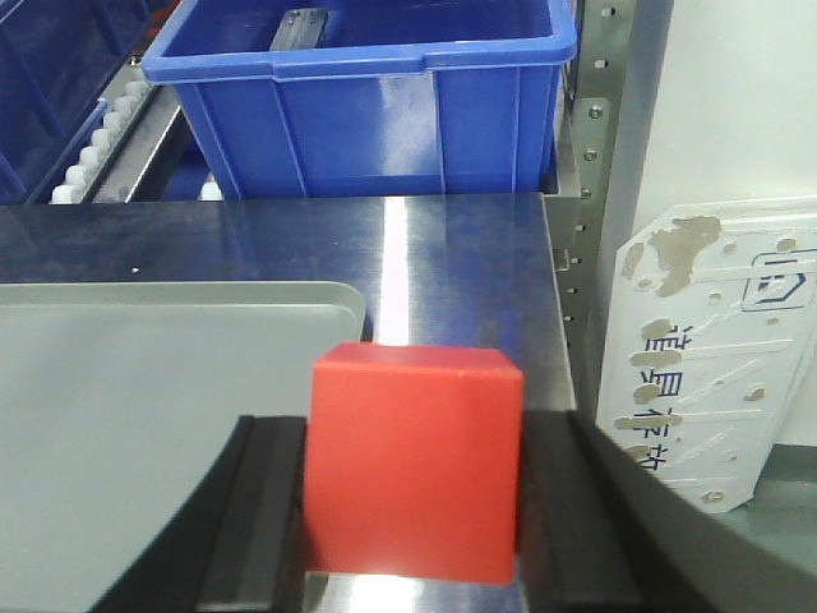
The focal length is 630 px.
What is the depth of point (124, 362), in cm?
44.2
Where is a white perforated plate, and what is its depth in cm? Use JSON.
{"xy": [714, 356], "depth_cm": 95.0}
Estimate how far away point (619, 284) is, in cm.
87.4
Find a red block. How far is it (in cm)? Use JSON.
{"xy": [416, 471], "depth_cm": 10.0}
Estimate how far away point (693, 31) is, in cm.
69.0
